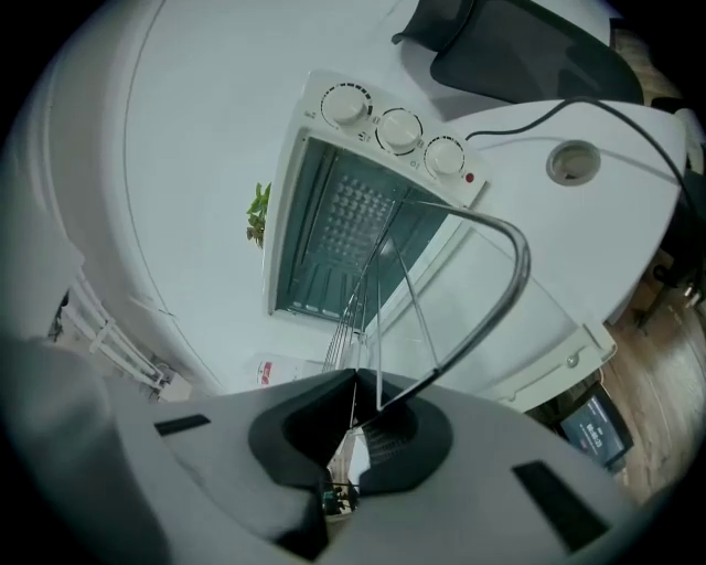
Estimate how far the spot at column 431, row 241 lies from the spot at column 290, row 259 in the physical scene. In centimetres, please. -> 25.7 cm
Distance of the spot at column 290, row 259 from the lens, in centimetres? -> 31.4 cm
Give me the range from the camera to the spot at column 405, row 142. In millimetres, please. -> 138 mm
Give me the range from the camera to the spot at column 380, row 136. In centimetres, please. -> 14.5 cm
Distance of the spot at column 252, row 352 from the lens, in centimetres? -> 132.8 cm
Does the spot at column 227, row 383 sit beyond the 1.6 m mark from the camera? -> Yes
